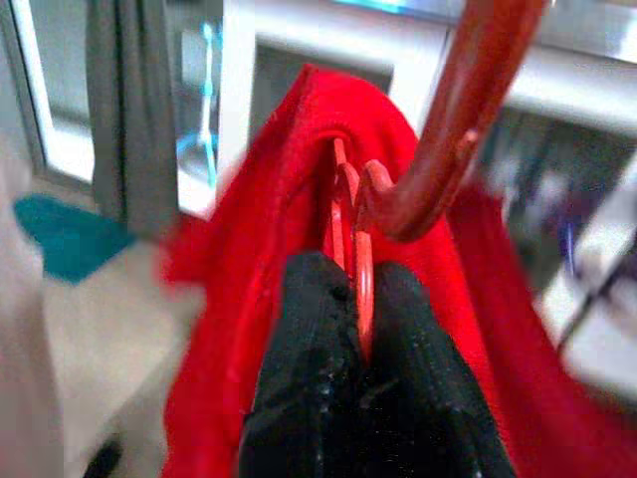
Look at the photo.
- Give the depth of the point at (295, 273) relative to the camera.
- roughly 8.0 centimetres
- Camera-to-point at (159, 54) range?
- roughly 106.4 centimetres
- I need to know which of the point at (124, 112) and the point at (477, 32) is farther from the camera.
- the point at (124, 112)
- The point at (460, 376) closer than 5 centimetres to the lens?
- no
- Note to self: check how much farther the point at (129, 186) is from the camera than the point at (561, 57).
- roughly 71.4 centimetres
